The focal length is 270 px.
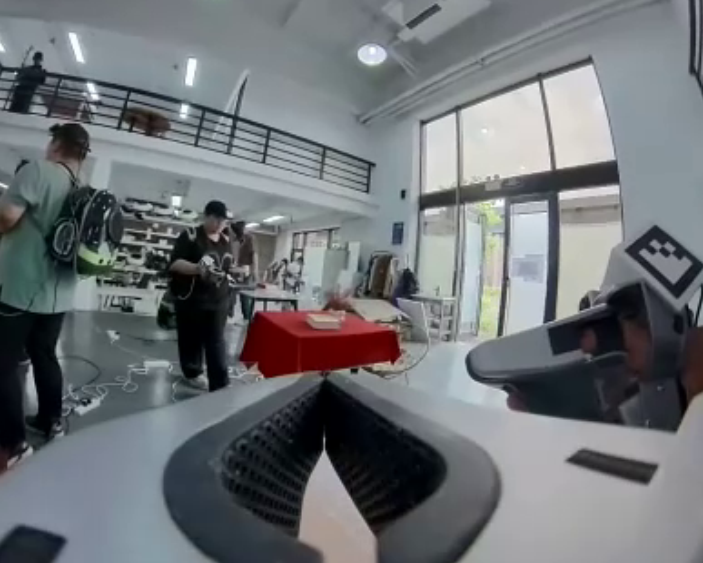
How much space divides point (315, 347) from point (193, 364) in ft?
4.46

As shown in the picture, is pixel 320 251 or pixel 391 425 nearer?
pixel 391 425

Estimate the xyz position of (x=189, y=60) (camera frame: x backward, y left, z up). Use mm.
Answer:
(-3413, 2868, 3929)

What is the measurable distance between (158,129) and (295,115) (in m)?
2.70

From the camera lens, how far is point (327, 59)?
451.8cm

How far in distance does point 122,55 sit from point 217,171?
9.499 ft

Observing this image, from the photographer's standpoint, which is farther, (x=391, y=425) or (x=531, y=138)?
(x=531, y=138)

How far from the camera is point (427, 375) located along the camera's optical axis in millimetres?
3214

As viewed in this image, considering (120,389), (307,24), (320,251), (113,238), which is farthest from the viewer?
(320,251)

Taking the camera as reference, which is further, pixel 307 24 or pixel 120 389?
pixel 307 24

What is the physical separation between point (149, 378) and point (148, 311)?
2.48m

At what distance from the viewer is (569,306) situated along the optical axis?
3390mm

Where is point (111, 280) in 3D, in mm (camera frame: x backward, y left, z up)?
(-3439, 3793, -118)

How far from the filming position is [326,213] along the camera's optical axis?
6043 mm

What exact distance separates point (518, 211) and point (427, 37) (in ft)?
11.15

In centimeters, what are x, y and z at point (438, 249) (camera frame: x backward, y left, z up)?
(-504.2, -163.8, 56.9)

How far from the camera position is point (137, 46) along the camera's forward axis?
2.79 metres

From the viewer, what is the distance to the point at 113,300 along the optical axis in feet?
11.40

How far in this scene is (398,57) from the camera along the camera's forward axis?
13.464ft

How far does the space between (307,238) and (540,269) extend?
15.772ft

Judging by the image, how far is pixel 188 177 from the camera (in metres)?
3.84

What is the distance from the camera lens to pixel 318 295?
6.13m

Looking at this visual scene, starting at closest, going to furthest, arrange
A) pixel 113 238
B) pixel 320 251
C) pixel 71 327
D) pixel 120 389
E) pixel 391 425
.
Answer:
pixel 391 425
pixel 113 238
pixel 120 389
pixel 71 327
pixel 320 251
